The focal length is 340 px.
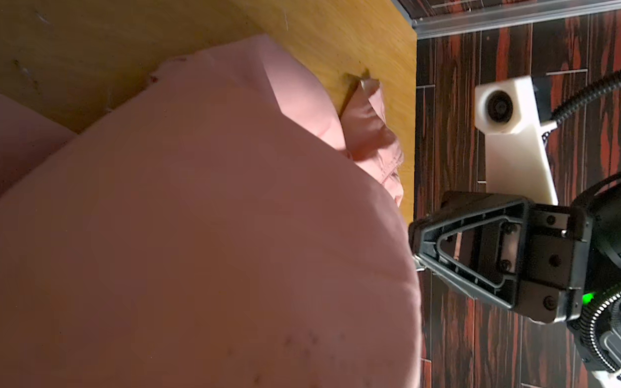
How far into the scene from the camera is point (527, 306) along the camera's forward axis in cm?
17.4

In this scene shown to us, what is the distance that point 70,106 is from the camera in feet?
0.815

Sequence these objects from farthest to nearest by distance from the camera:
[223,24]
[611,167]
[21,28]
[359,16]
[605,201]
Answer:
[611,167] → [359,16] → [223,24] → [21,28] → [605,201]

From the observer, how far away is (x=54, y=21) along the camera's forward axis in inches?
9.51

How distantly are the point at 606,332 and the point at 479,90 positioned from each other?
19.8 centimetres

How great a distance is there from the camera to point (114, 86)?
26.7 centimetres

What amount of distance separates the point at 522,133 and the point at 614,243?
0.325ft

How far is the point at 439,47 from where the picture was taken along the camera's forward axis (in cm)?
79.1

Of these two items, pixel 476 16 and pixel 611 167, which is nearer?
pixel 611 167

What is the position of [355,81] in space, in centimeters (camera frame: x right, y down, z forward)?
(7.8, -16.8, 54.2)

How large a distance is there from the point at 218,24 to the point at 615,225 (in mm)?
357

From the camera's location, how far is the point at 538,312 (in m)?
0.169

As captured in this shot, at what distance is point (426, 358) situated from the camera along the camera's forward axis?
829 mm

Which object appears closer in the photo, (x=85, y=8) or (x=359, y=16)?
(x=85, y=8)

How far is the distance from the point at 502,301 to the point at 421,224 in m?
0.070

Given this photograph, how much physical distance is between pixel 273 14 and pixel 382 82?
0.968 ft

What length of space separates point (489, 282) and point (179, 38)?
291mm

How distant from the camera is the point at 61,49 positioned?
24.4 cm

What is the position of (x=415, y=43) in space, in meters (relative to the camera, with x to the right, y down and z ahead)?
(0.250, -0.331, 0.763)

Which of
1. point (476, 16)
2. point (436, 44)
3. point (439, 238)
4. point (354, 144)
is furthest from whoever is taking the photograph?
point (436, 44)

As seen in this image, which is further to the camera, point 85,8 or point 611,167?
point 611,167

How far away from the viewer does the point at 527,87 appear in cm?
18.5

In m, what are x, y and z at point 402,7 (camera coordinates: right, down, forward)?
(0.207, -0.384, 0.723)
